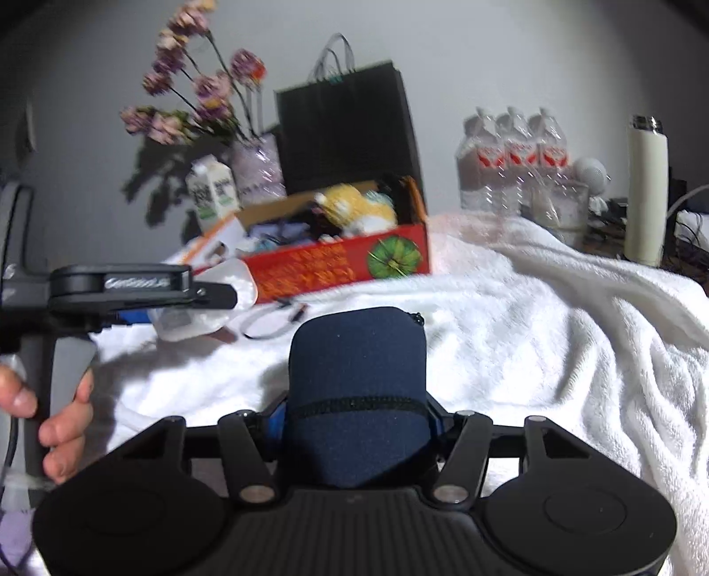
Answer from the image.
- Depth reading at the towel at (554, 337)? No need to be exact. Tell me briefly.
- It's roughly 232 mm from the lens.
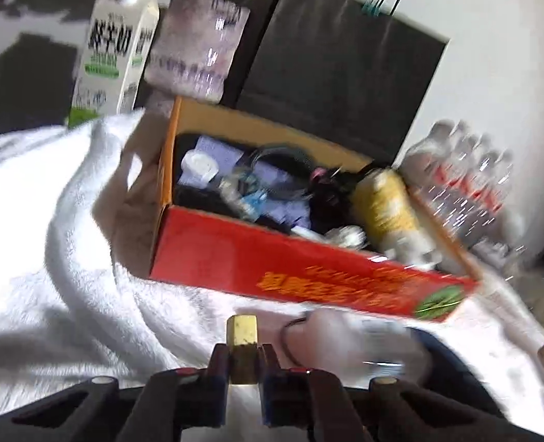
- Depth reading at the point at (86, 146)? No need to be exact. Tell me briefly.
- It's roughly 335 mm from the lens.
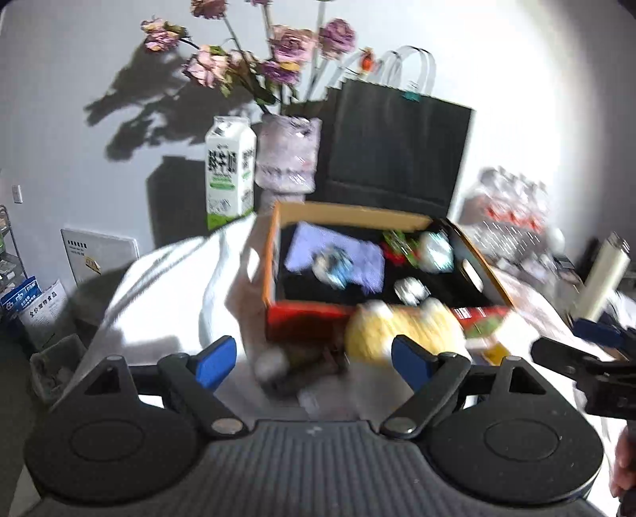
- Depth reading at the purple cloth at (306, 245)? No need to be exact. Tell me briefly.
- It's roughly 458 mm from the lens.
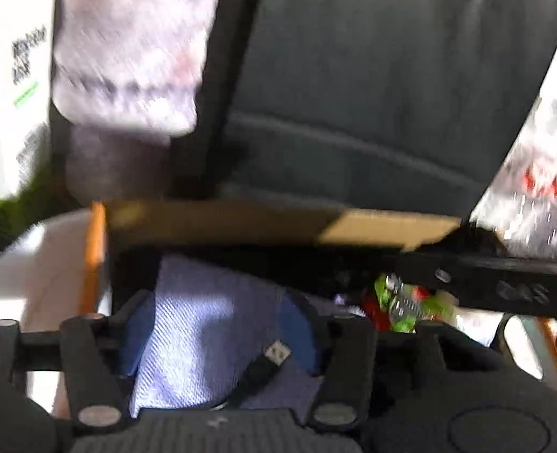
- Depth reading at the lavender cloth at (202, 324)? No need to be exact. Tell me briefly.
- It's roughly 223 mm from the lens.
